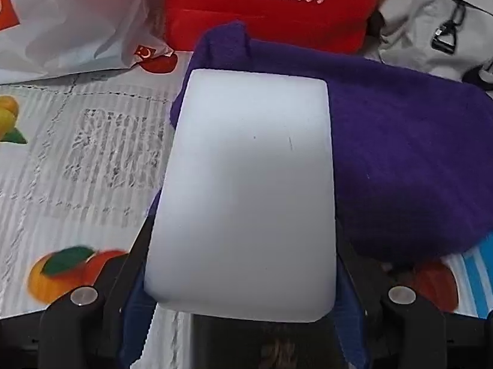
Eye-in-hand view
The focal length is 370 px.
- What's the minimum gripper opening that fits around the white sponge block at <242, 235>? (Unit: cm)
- 4.8 centimetres
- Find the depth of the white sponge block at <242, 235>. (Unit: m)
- 0.094 metres
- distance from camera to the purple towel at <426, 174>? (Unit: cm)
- 32.5 centimetres
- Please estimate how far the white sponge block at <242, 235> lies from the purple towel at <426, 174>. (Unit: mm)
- 293 millimetres
